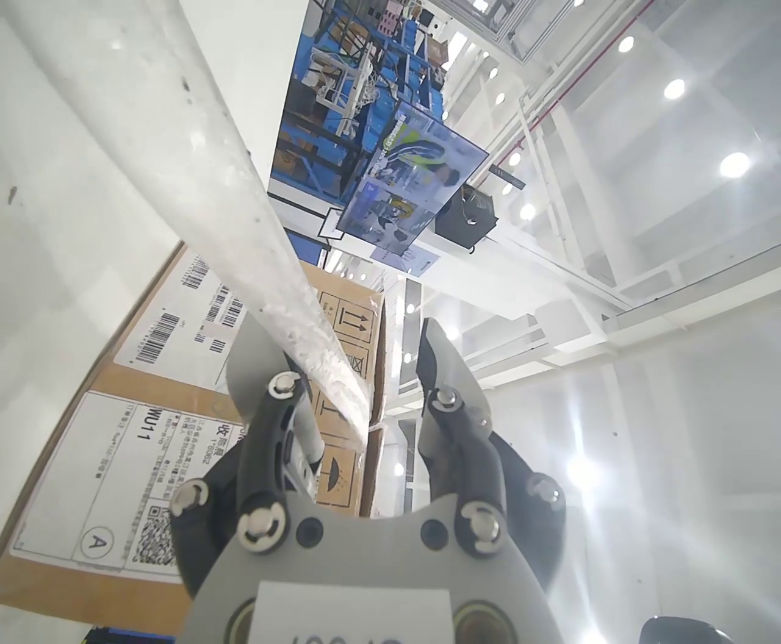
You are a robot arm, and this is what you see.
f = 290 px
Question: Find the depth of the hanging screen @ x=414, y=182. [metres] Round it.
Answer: 2.5m

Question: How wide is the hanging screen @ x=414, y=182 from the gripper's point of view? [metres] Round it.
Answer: 0.8m

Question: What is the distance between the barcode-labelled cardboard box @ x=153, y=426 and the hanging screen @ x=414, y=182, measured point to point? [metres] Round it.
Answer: 2.7m

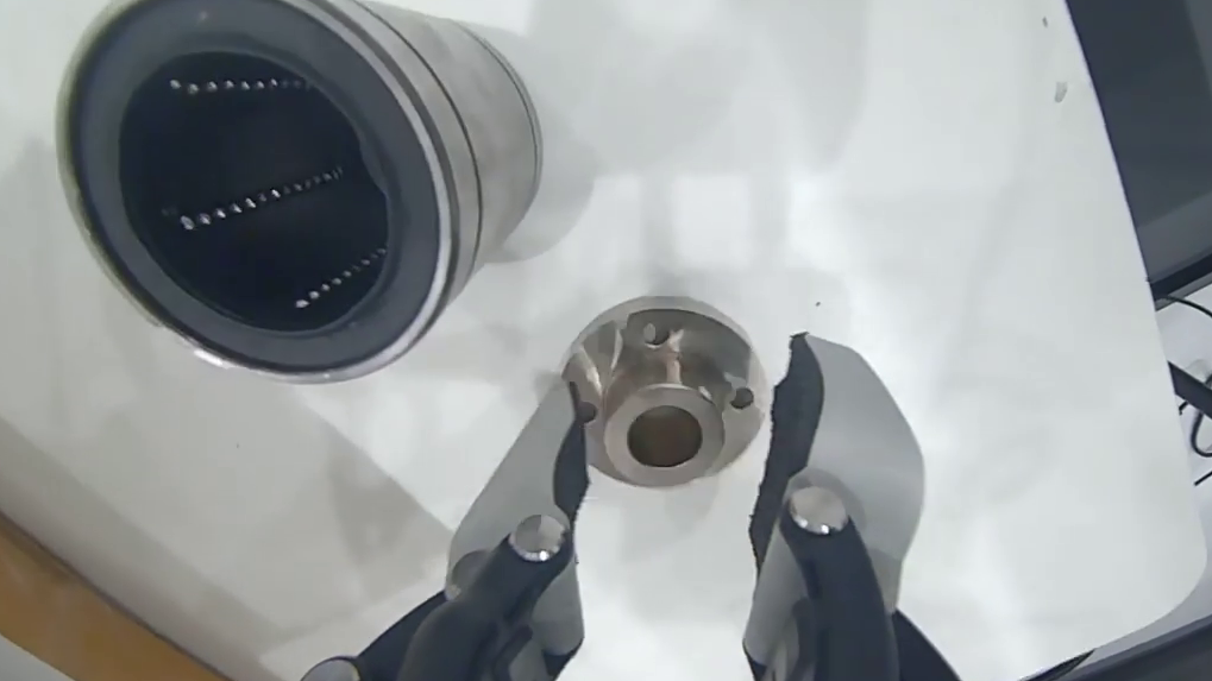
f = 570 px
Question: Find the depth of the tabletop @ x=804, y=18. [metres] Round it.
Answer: 0.1m

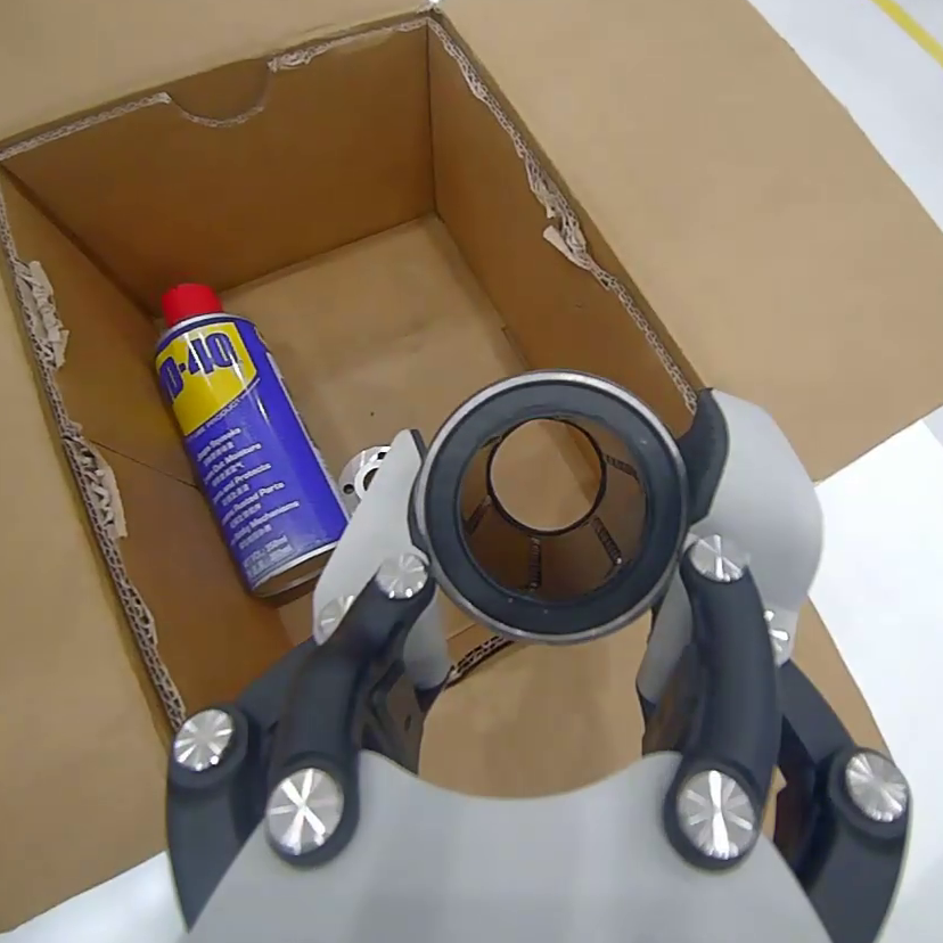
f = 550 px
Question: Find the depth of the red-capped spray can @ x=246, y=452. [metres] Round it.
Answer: 0.3m

